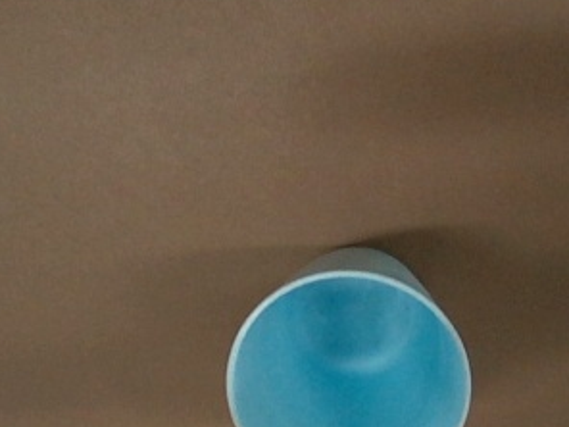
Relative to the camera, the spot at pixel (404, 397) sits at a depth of 11.1 inches.
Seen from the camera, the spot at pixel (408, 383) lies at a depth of 11.3 inches.
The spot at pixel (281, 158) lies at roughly 12.0 inches from the camera.
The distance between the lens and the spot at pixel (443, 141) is 11.6 inches.
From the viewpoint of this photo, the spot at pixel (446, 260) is 11.9 inches away.
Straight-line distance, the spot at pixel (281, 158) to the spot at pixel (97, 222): 3.2 inches.
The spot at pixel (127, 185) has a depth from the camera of 12.4 inches.
